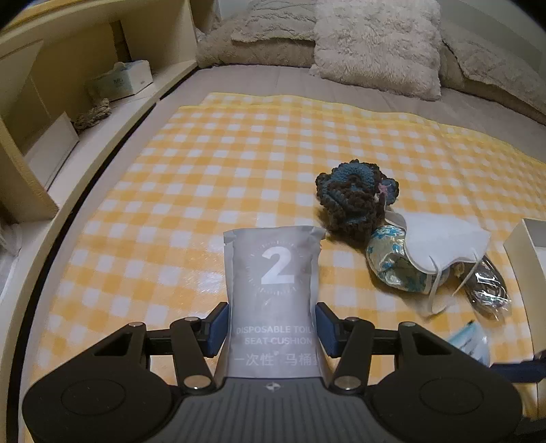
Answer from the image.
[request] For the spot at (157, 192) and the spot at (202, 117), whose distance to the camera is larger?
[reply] spot at (202, 117)
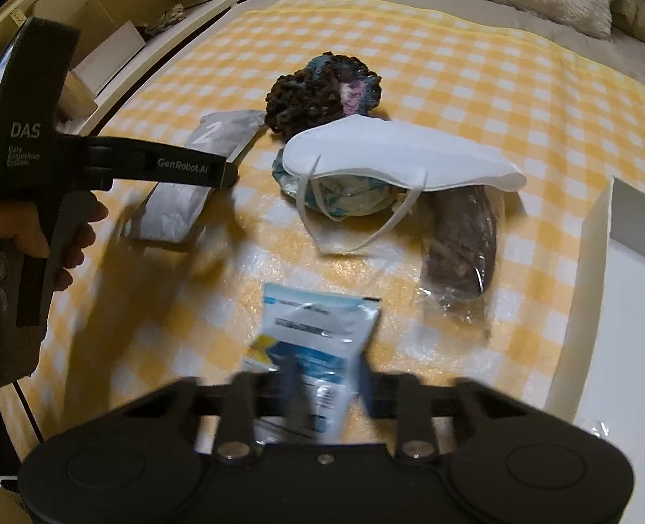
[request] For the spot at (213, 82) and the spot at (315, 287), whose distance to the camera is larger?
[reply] spot at (213, 82)
